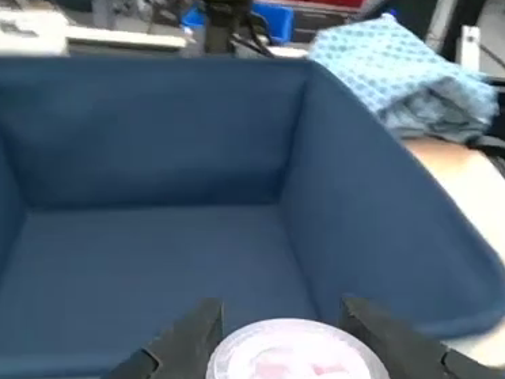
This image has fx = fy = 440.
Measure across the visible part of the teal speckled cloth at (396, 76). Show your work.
Actual size ≈ 26.2 cm
Opposite edges: (325, 31), (483, 132)
Size in pixels = √((483 − 325)² + (132 − 31)²) = 188 px
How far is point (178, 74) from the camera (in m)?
0.35
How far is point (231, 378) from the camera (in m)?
0.07
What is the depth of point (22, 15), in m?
0.67
